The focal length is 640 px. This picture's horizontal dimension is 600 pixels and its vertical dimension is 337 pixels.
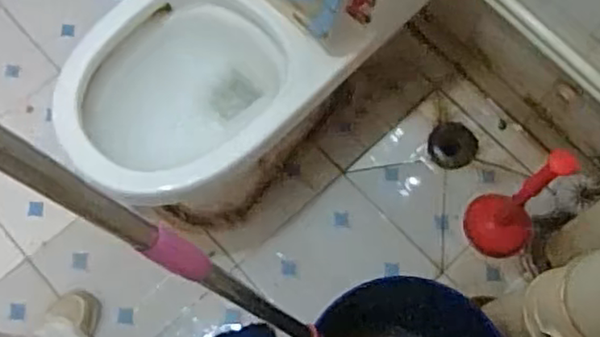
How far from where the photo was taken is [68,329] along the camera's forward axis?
1.18m

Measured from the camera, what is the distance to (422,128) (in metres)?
1.48

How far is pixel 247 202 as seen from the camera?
4.592 feet

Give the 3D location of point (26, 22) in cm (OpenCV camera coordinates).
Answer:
(-64.3, -34.2, 155.2)

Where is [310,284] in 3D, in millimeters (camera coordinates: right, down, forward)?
(23, 241, 1327)

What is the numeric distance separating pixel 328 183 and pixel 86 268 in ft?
1.76

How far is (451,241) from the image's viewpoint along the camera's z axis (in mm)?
1364

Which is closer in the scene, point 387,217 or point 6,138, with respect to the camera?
point 6,138

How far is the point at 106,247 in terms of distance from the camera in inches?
53.98

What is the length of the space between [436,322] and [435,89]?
1.830ft

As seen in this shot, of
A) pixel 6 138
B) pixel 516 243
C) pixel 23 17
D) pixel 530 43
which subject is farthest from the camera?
pixel 23 17

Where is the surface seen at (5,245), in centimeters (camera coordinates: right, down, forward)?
(-61.0, 16.0, 136.0)

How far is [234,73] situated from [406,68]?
0.48m

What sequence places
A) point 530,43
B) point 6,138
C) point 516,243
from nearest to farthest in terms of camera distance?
1. point 6,138
2. point 530,43
3. point 516,243

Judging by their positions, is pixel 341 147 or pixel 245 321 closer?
pixel 245 321

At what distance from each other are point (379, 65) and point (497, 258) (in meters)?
0.52

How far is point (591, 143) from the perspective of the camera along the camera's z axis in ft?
4.09

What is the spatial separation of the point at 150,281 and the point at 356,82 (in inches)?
25.07

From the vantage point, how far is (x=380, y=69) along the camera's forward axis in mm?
1504

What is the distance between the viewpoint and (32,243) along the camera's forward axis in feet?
4.49

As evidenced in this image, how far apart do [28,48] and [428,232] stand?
1.01 meters

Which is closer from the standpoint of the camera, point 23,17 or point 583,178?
point 583,178

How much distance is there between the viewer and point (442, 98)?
1.49 meters
